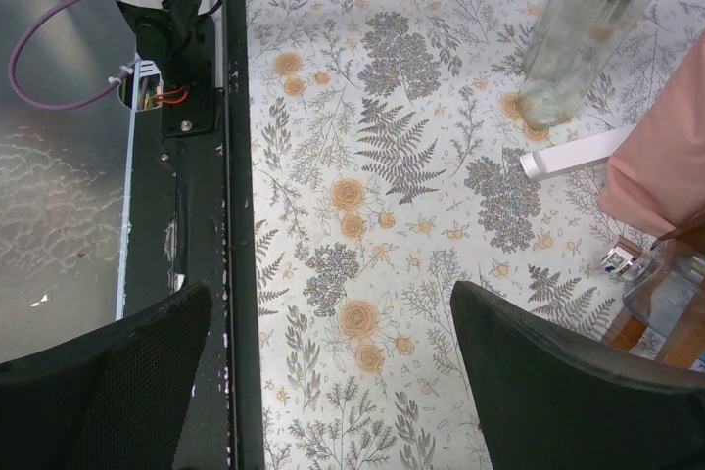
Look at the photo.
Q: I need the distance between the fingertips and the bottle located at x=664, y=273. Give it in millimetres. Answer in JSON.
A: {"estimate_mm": 350}
